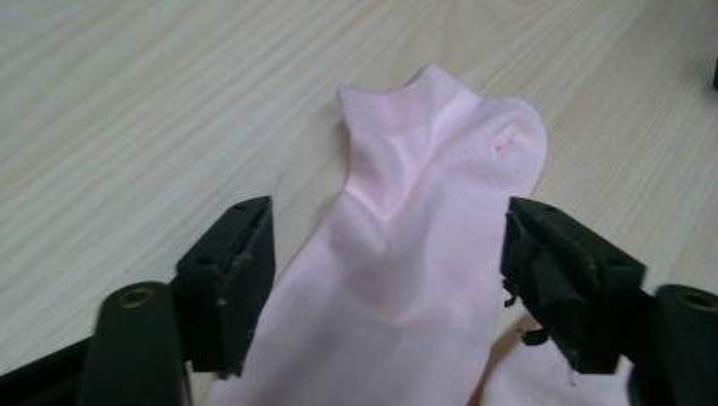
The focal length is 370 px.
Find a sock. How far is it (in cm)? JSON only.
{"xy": [375, 329], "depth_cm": 13.2}
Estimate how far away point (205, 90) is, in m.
0.16
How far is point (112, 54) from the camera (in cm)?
15.6
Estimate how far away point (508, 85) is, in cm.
18.2
